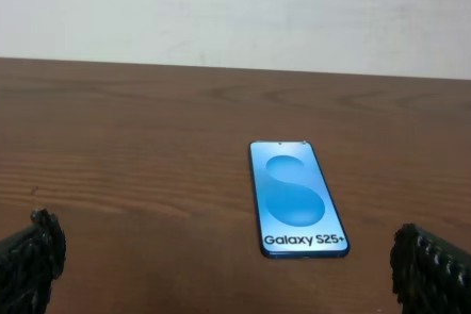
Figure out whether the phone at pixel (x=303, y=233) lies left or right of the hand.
right
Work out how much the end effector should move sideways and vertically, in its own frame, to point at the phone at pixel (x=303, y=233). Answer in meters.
right 0.064, then down 0.143
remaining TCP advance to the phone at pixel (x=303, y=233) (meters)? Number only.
0.154
